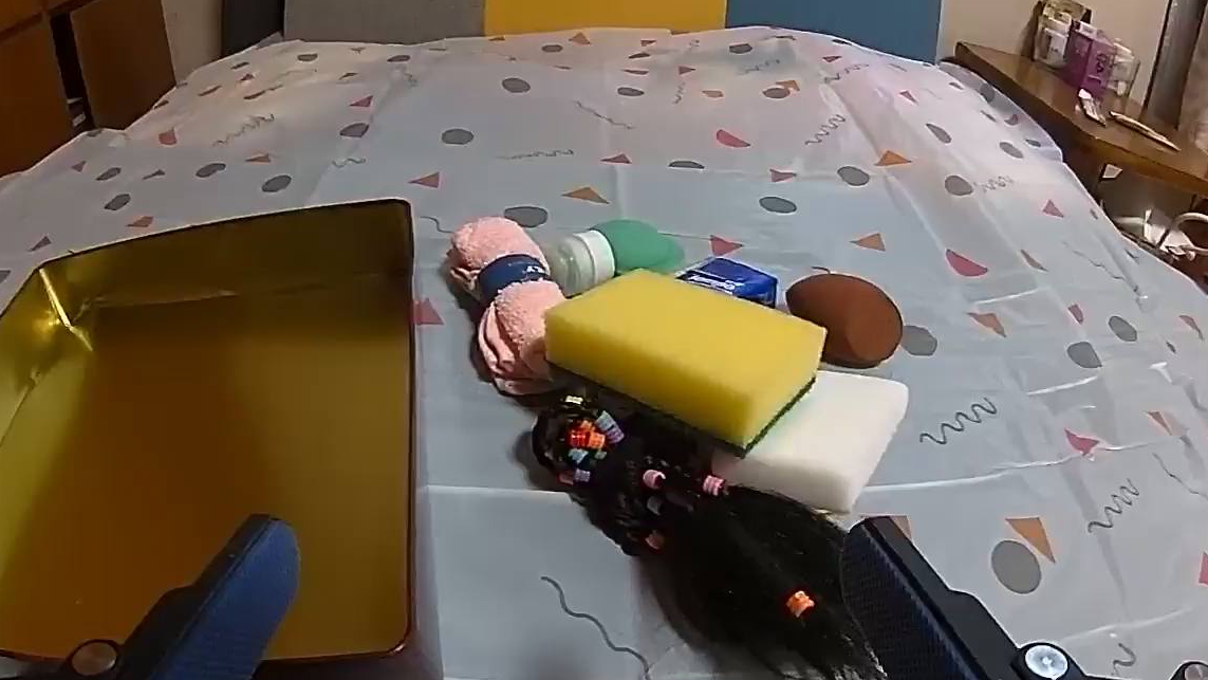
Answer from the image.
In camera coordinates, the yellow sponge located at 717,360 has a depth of 24.0cm.
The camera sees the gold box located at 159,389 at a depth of 31.6cm.
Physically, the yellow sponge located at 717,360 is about 10.6cm in length.
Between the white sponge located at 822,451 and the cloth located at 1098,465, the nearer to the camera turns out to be the white sponge.
